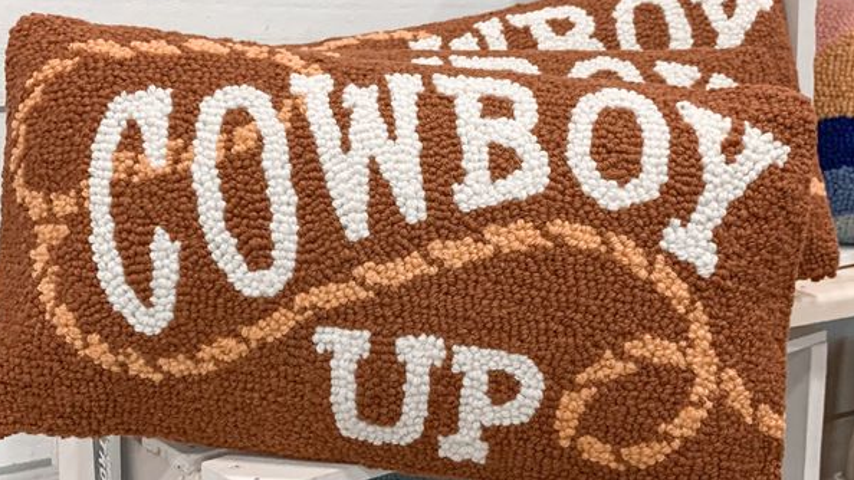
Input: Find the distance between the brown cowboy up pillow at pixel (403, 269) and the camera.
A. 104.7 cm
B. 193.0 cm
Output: A
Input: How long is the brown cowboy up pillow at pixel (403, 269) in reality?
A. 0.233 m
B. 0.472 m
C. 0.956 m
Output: B
